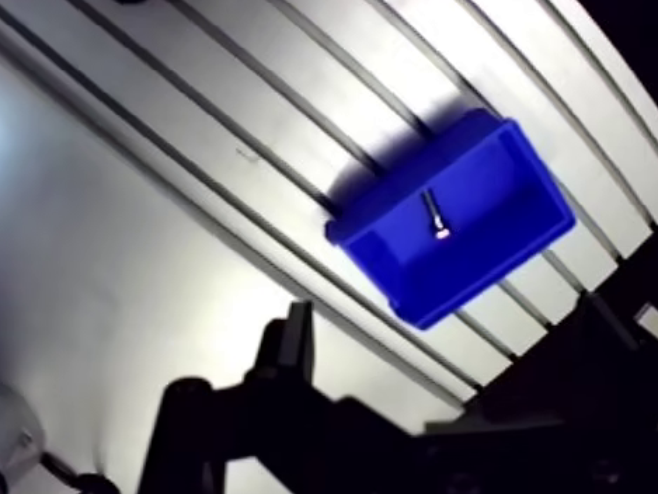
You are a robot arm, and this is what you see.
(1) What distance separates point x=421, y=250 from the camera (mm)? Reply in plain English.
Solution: Point x=421, y=250 is at a depth of 471 mm.
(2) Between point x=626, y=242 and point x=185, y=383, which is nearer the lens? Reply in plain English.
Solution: Weighing point x=185, y=383 against point x=626, y=242 for camera distance, the nearer is point x=185, y=383.
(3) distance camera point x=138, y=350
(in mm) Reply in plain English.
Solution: Relative to the camera, point x=138, y=350 sits at a depth of 505 mm.
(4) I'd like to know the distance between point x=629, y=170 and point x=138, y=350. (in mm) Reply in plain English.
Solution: The 3D distance between point x=629, y=170 and point x=138, y=350 comes to 502 mm.
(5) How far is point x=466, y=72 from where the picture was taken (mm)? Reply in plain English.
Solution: From the lens, point x=466, y=72 is about 404 mm away.
